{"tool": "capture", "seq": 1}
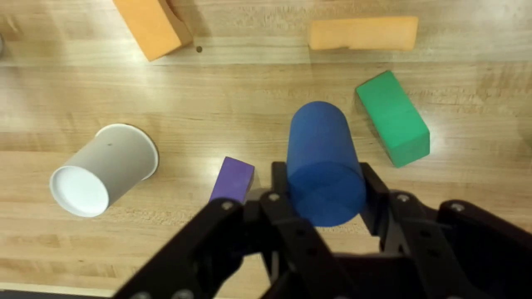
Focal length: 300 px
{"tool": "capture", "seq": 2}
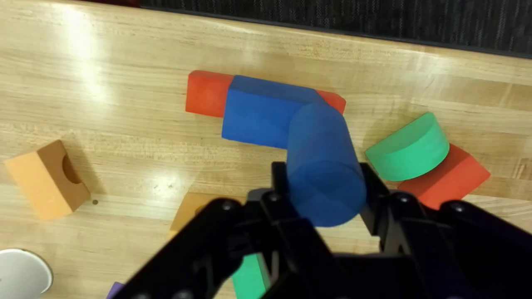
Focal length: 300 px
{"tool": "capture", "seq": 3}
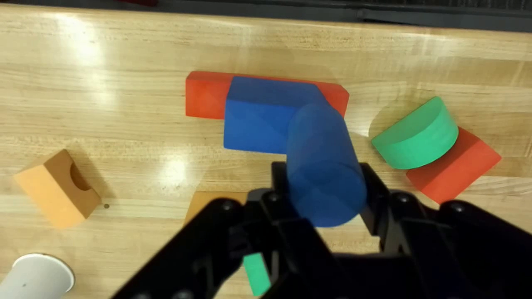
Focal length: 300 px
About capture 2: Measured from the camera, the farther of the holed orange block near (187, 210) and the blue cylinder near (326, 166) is the holed orange block.
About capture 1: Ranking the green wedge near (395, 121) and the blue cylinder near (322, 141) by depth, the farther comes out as the green wedge.
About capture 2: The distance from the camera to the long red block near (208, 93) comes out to 28 cm.
